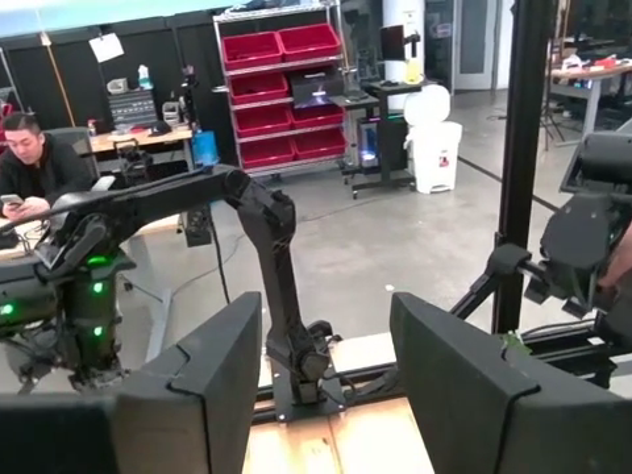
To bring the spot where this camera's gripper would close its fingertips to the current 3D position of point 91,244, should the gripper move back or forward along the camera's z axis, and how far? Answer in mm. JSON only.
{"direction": "forward", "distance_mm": 307}

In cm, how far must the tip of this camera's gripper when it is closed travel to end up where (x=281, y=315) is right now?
59.3

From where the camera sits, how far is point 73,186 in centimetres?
245.4

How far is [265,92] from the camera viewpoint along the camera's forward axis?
4.405 m

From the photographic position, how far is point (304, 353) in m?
0.723

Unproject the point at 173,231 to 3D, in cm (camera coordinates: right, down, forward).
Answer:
(-68.0, -2.9, 198.2)

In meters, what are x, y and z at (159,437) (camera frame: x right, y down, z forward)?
(-0.017, 0.022, 0.045)

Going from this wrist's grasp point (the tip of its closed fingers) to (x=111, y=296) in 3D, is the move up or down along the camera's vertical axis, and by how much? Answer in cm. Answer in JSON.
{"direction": "down", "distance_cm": 4.7}

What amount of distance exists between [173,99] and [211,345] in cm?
502.5

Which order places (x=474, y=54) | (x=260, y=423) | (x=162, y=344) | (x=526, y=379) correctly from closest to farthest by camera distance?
(x=526, y=379)
(x=260, y=423)
(x=162, y=344)
(x=474, y=54)

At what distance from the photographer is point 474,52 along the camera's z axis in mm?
5767

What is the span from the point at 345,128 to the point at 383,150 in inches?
27.20

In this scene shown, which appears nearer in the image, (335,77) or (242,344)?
(242,344)

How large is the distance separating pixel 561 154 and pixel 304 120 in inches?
111.91

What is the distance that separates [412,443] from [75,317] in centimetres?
55.3

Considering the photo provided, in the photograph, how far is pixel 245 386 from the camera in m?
0.085

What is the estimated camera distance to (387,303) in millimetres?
2599

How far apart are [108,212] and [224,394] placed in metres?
0.426

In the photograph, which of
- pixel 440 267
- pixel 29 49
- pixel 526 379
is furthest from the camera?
pixel 29 49

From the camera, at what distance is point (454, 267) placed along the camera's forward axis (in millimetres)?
2904

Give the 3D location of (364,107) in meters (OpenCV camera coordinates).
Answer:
(0.437, -1.207, 4.000)

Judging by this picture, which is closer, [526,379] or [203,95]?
[526,379]

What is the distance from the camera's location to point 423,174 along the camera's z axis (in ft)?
13.393

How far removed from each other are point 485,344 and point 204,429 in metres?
0.049

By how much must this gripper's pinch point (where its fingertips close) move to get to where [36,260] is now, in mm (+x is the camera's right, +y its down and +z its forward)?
(-290, 3, 306)

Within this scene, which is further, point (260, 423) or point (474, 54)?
point (474, 54)

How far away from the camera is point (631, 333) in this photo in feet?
2.689
